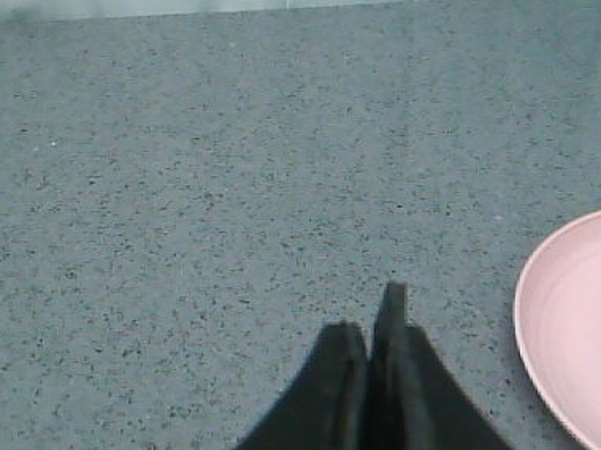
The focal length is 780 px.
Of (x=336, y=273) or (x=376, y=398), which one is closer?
(x=376, y=398)

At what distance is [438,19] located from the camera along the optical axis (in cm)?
67.8

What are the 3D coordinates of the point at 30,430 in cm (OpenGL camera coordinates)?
(-12.9, -9.9, -39.8)

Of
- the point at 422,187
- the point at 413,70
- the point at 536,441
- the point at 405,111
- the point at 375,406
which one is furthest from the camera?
the point at 413,70

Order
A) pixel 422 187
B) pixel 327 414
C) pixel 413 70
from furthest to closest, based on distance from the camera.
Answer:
pixel 413 70 → pixel 422 187 → pixel 327 414

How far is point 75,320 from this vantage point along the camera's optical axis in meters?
0.447

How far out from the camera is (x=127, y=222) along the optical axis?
503mm

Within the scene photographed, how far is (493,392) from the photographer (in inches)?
15.36

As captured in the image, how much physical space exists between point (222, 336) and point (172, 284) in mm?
52

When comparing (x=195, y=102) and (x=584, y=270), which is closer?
(x=584, y=270)

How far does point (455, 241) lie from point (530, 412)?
0.126 metres

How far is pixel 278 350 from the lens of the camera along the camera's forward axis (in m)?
0.421

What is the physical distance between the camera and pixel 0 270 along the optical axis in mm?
479

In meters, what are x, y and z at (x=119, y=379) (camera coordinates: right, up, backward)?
(-0.092, -0.079, -0.415)

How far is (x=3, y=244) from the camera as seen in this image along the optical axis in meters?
0.495

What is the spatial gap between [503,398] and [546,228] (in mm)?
133

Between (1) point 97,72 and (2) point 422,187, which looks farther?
(1) point 97,72

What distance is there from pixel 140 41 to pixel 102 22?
0.170 feet

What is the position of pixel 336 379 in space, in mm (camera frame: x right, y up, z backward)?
(5, -20, -100)

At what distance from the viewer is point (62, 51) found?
0.662 metres

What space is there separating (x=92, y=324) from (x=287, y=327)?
0.107m

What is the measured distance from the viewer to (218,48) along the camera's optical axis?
65.7 cm

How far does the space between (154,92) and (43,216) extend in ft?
0.478
